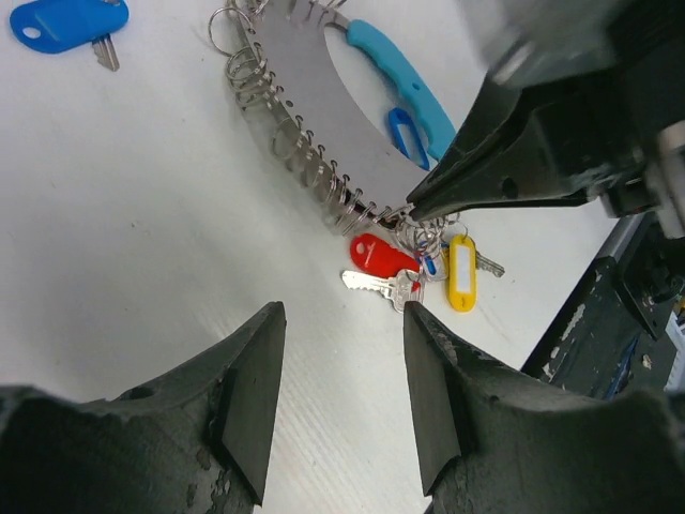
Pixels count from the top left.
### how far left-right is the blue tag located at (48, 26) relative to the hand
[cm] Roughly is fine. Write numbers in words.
left: twelve centimetres

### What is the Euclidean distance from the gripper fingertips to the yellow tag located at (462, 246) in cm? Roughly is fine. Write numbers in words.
fourteen centimetres

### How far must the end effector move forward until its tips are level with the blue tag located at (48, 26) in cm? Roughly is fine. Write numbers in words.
eleven centimetres

